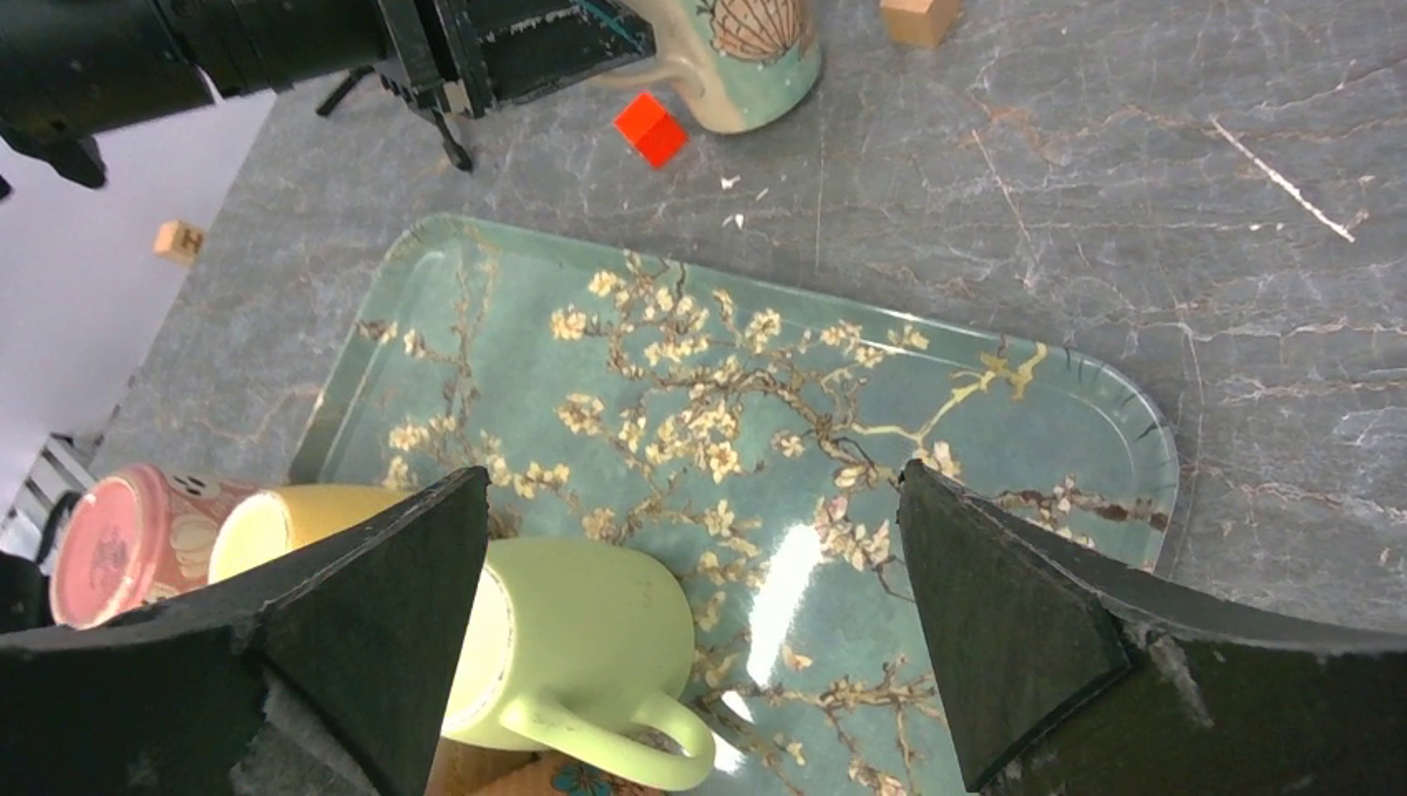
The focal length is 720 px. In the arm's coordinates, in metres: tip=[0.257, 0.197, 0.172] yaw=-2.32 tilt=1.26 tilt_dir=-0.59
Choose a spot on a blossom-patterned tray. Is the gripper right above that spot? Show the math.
Blossom-patterned tray: pixel (691, 407)
Where the gripper would land: (874, 562)
Gap right in the image ~ -0.081 m
Gap up in the image ~ 0.077 m
Image right, in the arm's axes = (cos(yaw), sin(yaw)) = (cos(-2.32), sin(-2.32)) = (-0.681, -0.732)
Image up, in the arm's axes = (-sin(yaw), cos(yaw)) = (0.732, -0.681)
Move = gap right * image right + gap up * image up = -0.081 * (-0.681, -0.732) + 0.077 * (0.732, -0.681) = (0.112, 0.007) m
New position = tip + move = (0.257, 0.197) + (0.112, 0.007) = (0.369, 0.204) m
Distance to move = sqrt(0.112**2 + 0.007**2) = 0.112 m
Lined up (within 0.02 m)? 0.112 >= 0.02, so no
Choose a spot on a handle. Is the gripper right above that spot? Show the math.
Handle: pixel (540, 720)
Where the gripper would land: (874, 562)
Gap right in the image ~ -0.089 m
Gap up in the image ~ -0.054 m
Image right, in the arm's axes = (cos(yaw), sin(yaw)) = (cos(-2.32), sin(-2.32)) = (-0.681, -0.732)
Image up, in the arm's axes = (-sin(yaw), cos(yaw)) = (0.732, -0.681)
Move = gap right * image right + gap up * image up = -0.089 * (-0.681, -0.732) + (-0.054) * (0.732, -0.681) = (0.021, 0.102) m
New position = tip + move = (0.257, 0.197) + (0.021, 0.102) = (0.278, 0.299) m
Distance to move = sqrt(0.021**2 + 0.102**2) = 0.104 m
Lined up (within 0.02 m)? 0.104 >= 0.02, so no
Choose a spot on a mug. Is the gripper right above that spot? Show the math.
Mug: pixel (578, 637)
Where the gripper would land: (874, 562)
Gap right in the image ~ -0.085 m
Gap up in the image ~ -0.029 m
Image right, in the arm's axes = (cos(yaw), sin(yaw)) = (cos(-2.32), sin(-2.32)) = (-0.681, -0.732)
Image up, in the arm's axes = (-sin(yaw), cos(yaw)) = (0.732, -0.681)
Move = gap right * image right + gap up * image up = -0.085 * (-0.681, -0.732) + (-0.029) * (0.732, -0.681) = (0.037, 0.082) m
New position = tip + move = (0.257, 0.197) + (0.037, 0.082) = (0.294, 0.279) m
Distance to move = sqrt(0.037**2 + 0.082**2) = 0.090 m
Lined up (within 0.02 m)? 0.090 >= 0.02, so no
